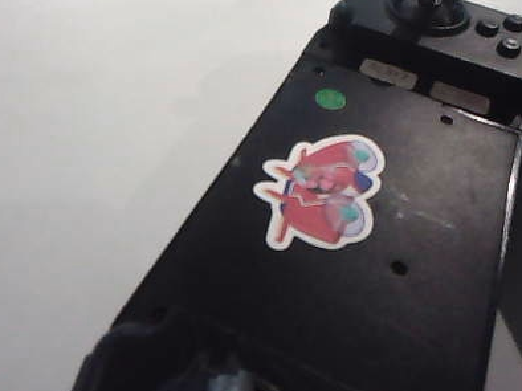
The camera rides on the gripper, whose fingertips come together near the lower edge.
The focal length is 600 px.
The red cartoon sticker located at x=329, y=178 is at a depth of 17.1 cm.
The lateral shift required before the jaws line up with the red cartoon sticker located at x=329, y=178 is 2.4 cm right.
